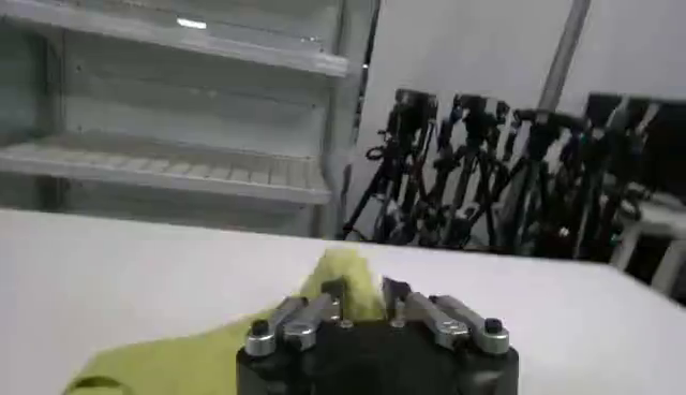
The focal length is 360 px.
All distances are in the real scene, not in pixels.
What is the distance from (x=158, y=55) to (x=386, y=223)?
37.15 inches

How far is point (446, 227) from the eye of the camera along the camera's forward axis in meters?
1.244

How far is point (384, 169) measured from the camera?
126.8 centimetres

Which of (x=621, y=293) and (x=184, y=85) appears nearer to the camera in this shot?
(x=621, y=293)

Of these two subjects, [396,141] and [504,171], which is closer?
[396,141]

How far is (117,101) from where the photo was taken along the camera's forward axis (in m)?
1.192

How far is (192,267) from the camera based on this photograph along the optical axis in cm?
44.3

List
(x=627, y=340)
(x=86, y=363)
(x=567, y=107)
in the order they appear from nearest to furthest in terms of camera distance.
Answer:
(x=86, y=363) < (x=627, y=340) < (x=567, y=107)

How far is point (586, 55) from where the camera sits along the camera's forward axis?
1.652 metres

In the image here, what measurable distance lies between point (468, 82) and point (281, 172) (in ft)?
3.219

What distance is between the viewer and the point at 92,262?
0.417 m

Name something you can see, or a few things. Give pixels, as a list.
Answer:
- green cloth (345, 264)

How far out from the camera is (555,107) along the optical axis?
1.698m

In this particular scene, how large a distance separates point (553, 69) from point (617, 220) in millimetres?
766

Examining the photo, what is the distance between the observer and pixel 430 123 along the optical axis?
1.033 meters

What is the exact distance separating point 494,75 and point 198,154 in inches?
51.74

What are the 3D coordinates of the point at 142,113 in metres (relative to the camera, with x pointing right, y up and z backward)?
(-0.699, 0.307, -1.216)

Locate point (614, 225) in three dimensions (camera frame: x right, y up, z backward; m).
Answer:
(1.003, -0.088, -1.299)
